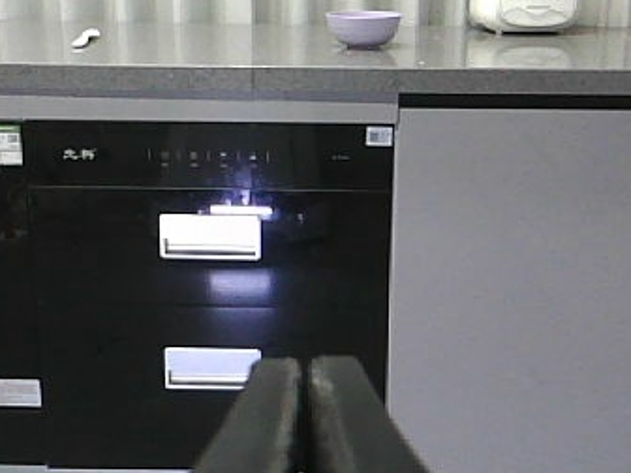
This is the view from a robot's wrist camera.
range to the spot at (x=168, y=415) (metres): 1.640
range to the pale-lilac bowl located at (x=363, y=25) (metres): 1.564
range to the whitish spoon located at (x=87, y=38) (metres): 1.666
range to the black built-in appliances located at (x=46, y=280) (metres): 1.557
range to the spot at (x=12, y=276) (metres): 1.553
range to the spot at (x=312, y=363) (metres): 0.117
